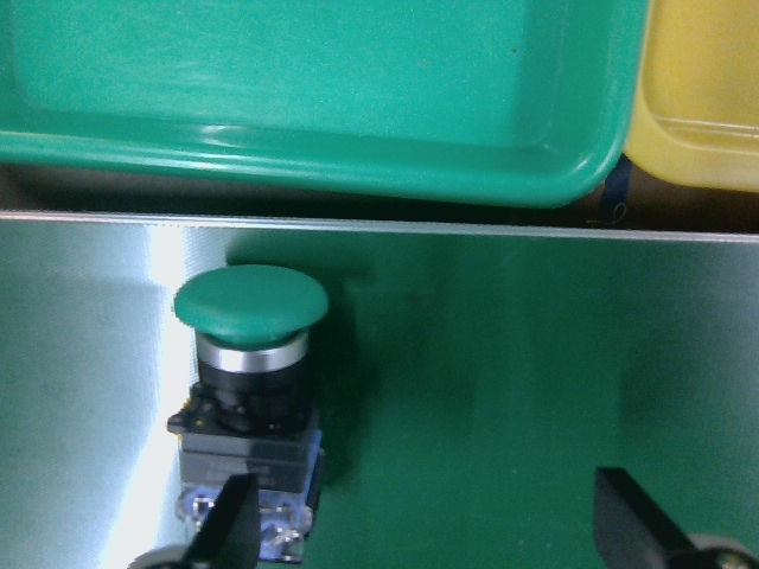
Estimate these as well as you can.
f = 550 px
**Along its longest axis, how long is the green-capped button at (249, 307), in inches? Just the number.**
1.5

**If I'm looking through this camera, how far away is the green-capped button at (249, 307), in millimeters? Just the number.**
136

